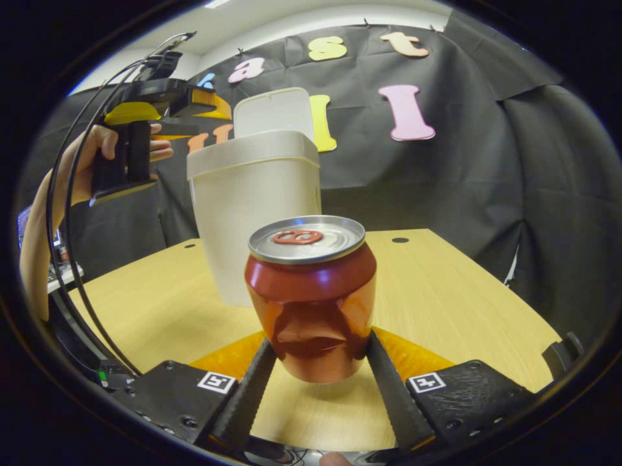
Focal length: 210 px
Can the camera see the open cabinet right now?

No.

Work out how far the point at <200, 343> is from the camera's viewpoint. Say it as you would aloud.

Twenty-two centimetres.

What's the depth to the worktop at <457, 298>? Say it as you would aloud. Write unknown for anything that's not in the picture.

Twenty-six centimetres.

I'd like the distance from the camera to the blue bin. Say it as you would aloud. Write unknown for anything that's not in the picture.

unknown

